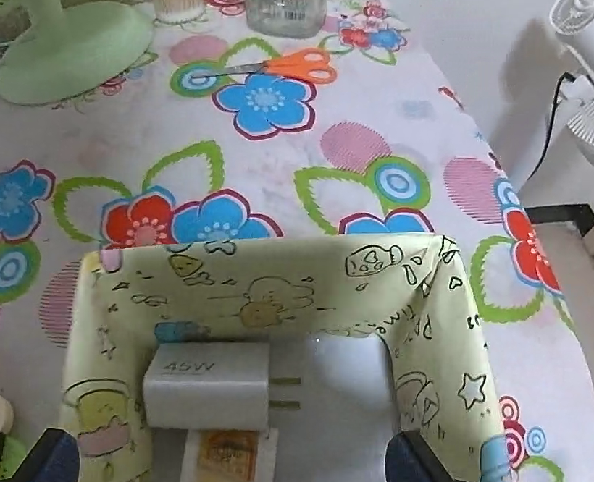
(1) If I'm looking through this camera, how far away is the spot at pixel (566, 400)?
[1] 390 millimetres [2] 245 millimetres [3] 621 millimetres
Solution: [2] 245 millimetres
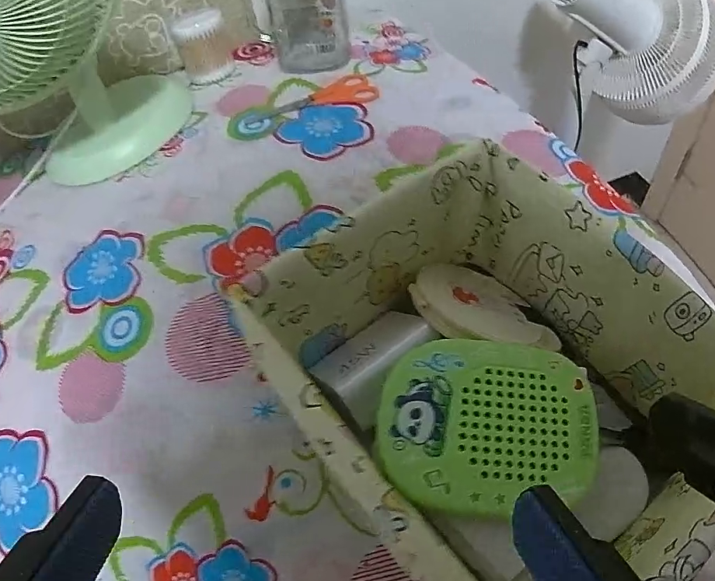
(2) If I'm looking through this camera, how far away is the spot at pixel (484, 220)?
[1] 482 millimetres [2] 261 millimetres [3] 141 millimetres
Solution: [2] 261 millimetres
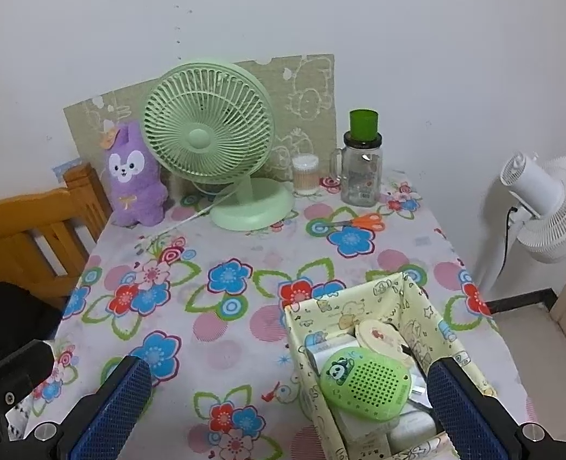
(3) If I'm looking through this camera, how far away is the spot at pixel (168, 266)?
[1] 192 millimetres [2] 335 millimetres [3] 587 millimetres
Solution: [3] 587 millimetres
